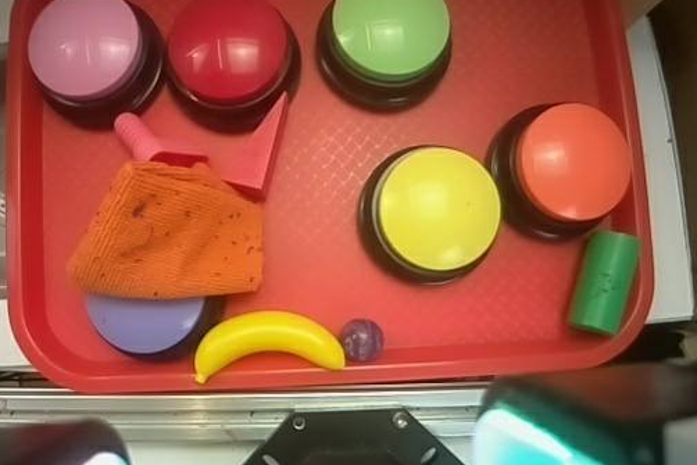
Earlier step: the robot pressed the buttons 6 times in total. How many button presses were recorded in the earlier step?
6 presses

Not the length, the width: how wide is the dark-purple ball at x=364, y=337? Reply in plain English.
24 mm wide.

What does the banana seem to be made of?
It seems to be made of smooth, shiny plastic.

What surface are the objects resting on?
They are resting on a red tray with a textured base and raised edges.

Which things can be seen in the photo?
There are six round colored buttons with black bases, an orange cloth, a pink scoop-like toy, a yellow banana, a small purple ball and a green cylinder on a red tray.

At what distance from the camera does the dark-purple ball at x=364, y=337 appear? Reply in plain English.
270 mm or so.

